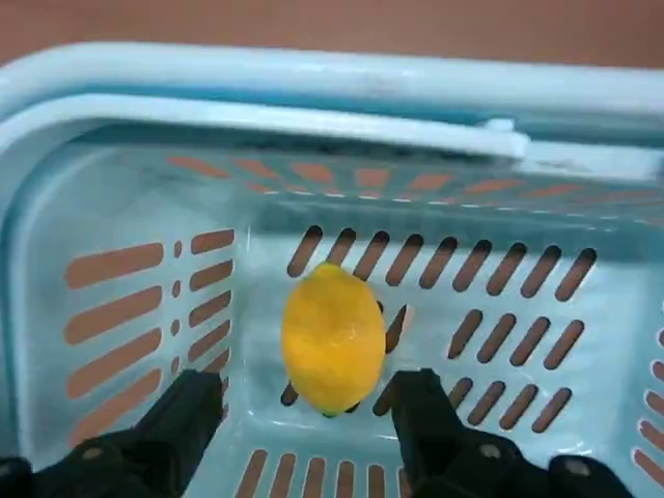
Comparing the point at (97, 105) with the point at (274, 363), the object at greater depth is the point at (274, 363).
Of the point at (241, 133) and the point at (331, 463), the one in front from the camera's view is the point at (241, 133).
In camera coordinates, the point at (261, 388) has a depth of 27.8 cm.
